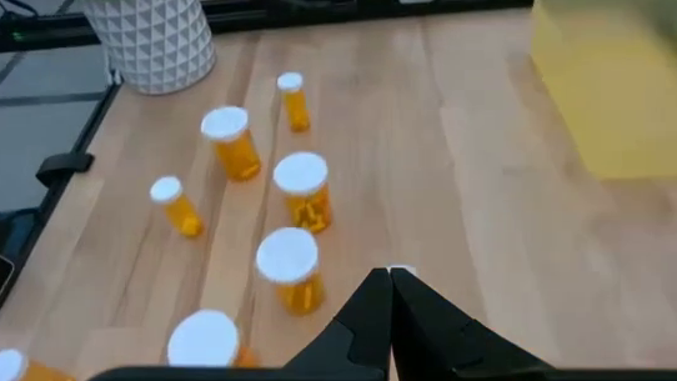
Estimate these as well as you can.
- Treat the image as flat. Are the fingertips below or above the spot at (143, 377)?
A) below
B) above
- B) above
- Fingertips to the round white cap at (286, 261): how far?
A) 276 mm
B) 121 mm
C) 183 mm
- C) 183 mm
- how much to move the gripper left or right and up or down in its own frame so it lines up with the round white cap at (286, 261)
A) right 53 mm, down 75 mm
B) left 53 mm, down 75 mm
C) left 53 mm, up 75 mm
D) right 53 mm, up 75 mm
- B) left 53 mm, down 75 mm
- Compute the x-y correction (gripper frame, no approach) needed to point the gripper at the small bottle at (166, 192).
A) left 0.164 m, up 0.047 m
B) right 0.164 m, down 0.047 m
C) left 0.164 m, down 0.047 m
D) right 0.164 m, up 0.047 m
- C) left 0.164 m, down 0.047 m
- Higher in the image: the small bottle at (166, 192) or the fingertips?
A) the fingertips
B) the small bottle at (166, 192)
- B) the small bottle at (166, 192)
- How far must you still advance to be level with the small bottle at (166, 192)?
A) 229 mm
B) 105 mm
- A) 229 mm
